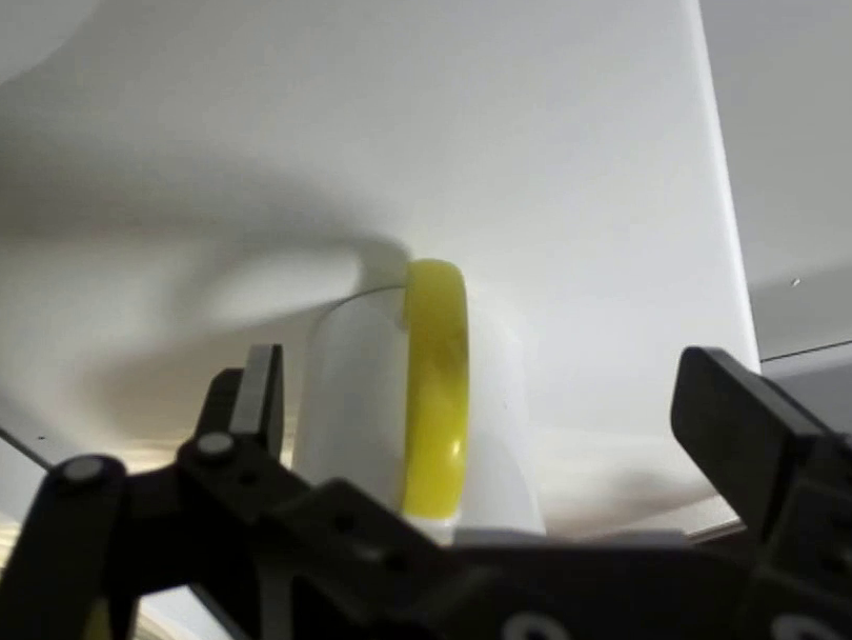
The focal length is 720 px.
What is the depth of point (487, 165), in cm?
21.0
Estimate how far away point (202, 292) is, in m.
0.258
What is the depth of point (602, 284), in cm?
24.1
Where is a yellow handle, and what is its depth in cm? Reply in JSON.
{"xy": [437, 388], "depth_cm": 17.9}
